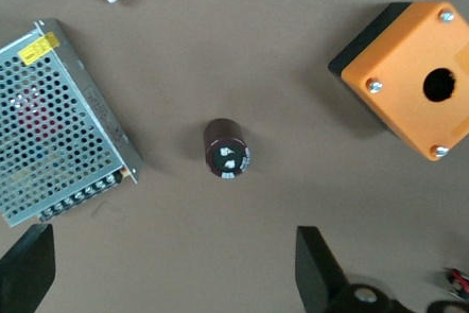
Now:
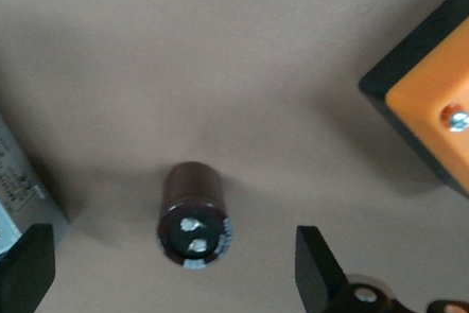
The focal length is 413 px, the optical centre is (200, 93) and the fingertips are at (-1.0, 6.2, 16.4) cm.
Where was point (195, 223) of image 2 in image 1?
[228, 150]
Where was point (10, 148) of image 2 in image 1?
[107, 111]
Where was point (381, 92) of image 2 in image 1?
[340, 71]
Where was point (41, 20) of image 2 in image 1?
[126, 30]
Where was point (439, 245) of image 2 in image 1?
[383, 169]
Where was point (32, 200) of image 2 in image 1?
[123, 143]
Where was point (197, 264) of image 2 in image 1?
[230, 175]
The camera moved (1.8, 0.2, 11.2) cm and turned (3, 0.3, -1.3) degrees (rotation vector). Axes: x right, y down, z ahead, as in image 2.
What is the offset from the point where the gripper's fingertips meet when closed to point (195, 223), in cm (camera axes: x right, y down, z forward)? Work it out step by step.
Same point in image 1: (228, 150)
Lens distortion: small
Corrected for the turn = (228, 150) rotated by (-3, -0.3, 1.3) degrees = (225, 173)
Shift in y = 173 - 223 = -50 px
Pixels from centre = 173 - 93 = 80 px
Depth = (focal length * move down - pixels from centre * move ahead) / shift = (413 * 0.2 - 80 * 11.2) / (-50) = (82.6 - 896) / (-50) = -813.4 / (-50) = 16.3 cm
Right of the camera = (x - centre x) * depth / focal length = (195 - 200) * 16.3 / 413 = -0.2 cm
Down from the camera = (y - centre y) * depth / focal length = (223 - 93) * 16.3 / 413 = 5.1 cm
From the fingertips = (right, down, depth) - fingertips = (-0.2, 5.1, 16.3) - (-1.0, 6.2, 16.4) = (0.8, -1.1, -0.1) cm
Would closing now pinch that exact spot? maybe
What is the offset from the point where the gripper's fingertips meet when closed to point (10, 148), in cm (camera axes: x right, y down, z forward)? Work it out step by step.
Same point in image 1: (107, 111)
Lens distortion: small
Corrected for the turn = (107, 111) rotated by (-3, -0.3, 1.3) degrees = (104, 131)
Shift in x = 104 - 10 = 94 px
Pixels from centre = 104 - 200 = -96 px
Depth = (focal length * move right - pixels from centre * move ahead) / shift = (413 * 1.8 - (-96) * 11.2) / 94 = (743.4 - (-1075.2)) / 94 = 1818.6 / 94 = 19.3 cm
Right of the camera = (x - centre x) * depth / focal length = (10 - 200) * 19.3 / 413 = -8.9 cm
Down from the camera = (y - centre y) * depth / focal length = (148 - 93) * 19.3 / 413 = 2.6 cm
From the fingertips = (right, down, depth) - fingertips = (-8.9, 2.6, 19.3) - (-1.0, 6.2, 16.4) = (-7.9, -3.6, 2.9) cm
Would closing now pinch that exact spot? no
